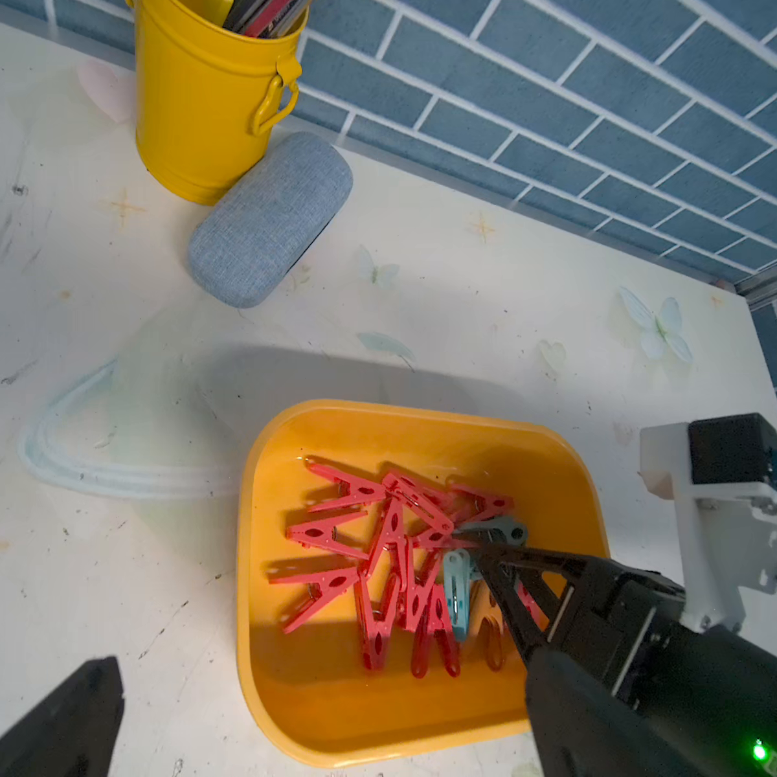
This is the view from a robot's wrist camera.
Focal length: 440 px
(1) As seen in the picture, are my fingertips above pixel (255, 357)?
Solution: No.
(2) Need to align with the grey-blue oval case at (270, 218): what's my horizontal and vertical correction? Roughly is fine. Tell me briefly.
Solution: 0.04 m left and 0.06 m up.
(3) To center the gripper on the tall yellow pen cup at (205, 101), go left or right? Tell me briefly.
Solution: Left!
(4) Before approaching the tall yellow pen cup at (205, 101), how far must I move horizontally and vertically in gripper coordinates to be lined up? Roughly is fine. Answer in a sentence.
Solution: The gripper should go 0.07 m left and 0.13 m up.
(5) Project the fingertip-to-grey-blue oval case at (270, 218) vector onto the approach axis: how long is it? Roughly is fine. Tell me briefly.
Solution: Roughly 0.26 m.
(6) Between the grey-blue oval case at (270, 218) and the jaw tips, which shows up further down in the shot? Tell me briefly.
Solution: The jaw tips are further down in the shot.
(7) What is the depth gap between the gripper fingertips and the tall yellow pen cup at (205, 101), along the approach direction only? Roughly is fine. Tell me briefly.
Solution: Roughly 0.24 m.
